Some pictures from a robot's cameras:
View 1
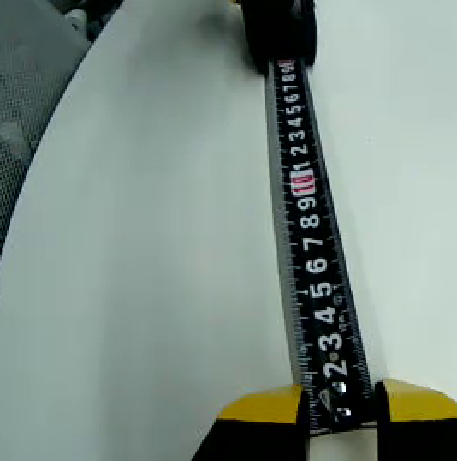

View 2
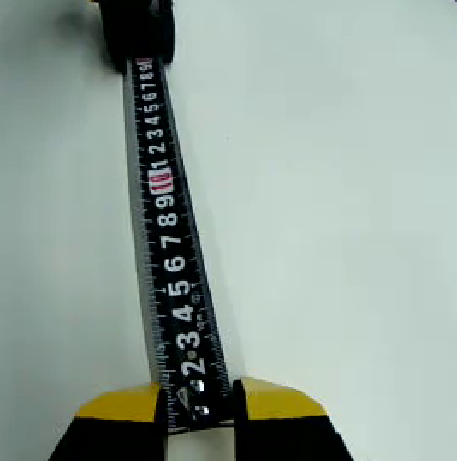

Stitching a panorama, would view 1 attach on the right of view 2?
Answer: no
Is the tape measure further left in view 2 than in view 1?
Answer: yes
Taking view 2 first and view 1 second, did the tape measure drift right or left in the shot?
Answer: right
